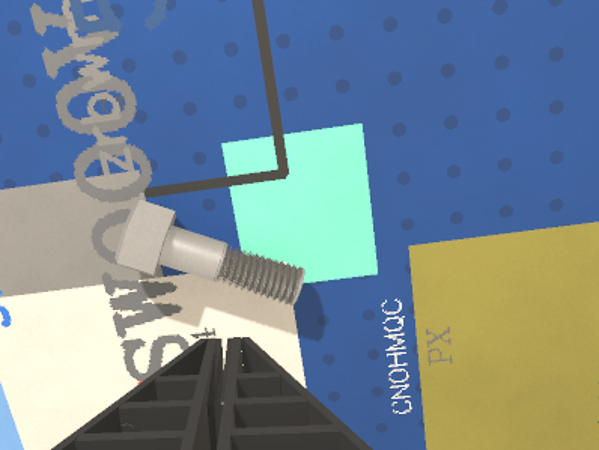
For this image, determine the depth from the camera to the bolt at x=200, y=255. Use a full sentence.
The distance between the lens and the bolt at x=200, y=255 is 17.4cm.
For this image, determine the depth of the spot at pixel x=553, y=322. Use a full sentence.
The distance between the lens and the spot at pixel x=553, y=322 is 19.9cm.
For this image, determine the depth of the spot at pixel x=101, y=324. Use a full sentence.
The distance between the lens and the spot at pixel x=101, y=324 is 19.8cm.
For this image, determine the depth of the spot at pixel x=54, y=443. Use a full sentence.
The distance between the lens and the spot at pixel x=54, y=443 is 21.5cm.
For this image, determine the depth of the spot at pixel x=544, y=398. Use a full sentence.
The distance between the lens and the spot at pixel x=544, y=398 is 20.9cm.
